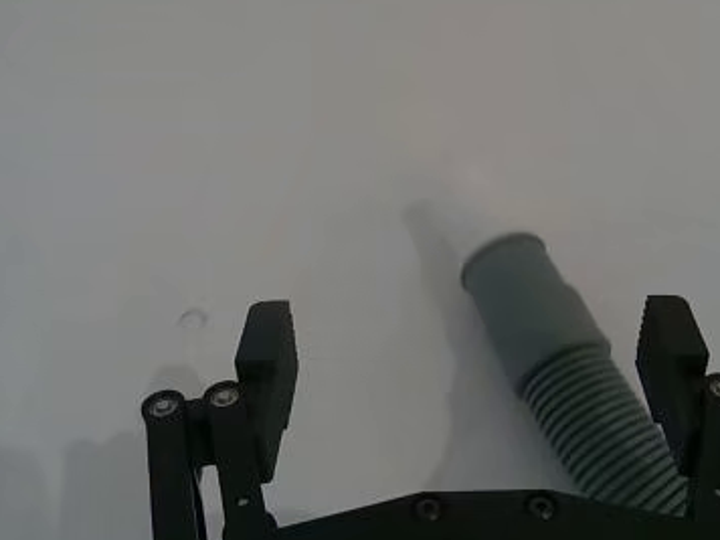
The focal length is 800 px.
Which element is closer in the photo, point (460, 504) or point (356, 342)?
point (460, 504)

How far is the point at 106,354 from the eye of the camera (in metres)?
0.23

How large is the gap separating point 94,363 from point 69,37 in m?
0.13

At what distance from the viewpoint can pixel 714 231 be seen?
0.777 feet

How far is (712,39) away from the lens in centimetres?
28.3

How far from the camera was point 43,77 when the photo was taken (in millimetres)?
279

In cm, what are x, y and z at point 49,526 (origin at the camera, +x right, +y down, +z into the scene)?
(-7.5, 6.3, 20.5)

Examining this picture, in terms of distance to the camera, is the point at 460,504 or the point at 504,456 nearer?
the point at 460,504

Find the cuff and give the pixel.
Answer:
(518,296)

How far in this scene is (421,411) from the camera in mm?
212

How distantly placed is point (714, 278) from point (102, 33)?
0.22 m

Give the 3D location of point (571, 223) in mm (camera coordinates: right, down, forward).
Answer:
(65, -14, 240)

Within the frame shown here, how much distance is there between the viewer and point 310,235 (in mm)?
240

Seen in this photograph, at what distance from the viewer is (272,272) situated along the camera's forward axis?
0.768ft

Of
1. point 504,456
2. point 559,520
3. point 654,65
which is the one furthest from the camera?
point 654,65

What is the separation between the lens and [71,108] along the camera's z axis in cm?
27.1

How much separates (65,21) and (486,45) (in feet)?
0.50

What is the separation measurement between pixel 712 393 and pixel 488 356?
0.08 m
